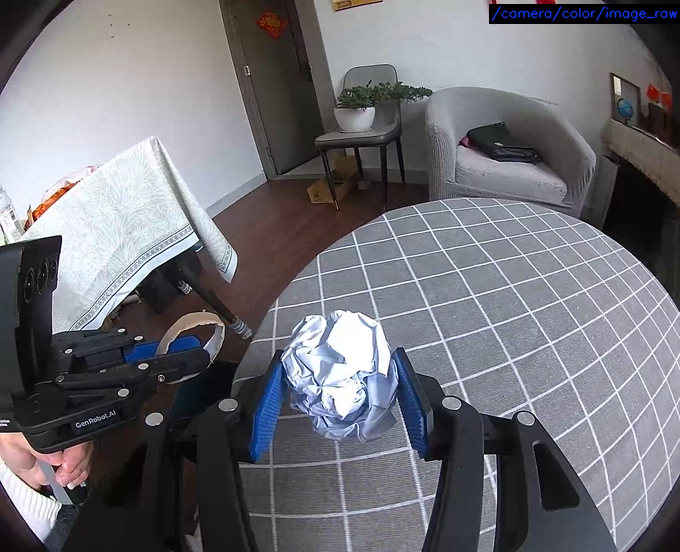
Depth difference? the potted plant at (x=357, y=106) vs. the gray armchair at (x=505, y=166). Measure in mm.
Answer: 260
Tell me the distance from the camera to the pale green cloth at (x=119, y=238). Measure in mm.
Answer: 410
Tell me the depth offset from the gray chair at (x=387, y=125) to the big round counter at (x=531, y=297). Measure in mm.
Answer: -1052
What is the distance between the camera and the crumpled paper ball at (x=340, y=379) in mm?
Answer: 92
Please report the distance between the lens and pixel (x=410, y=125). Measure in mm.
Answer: 1308
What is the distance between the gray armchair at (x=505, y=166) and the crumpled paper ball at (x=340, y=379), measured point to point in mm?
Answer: 1075
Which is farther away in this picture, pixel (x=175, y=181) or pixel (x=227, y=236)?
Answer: pixel (x=227, y=236)
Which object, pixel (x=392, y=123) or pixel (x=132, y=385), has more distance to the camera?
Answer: pixel (x=392, y=123)
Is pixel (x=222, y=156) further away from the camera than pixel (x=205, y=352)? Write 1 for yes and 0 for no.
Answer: 1
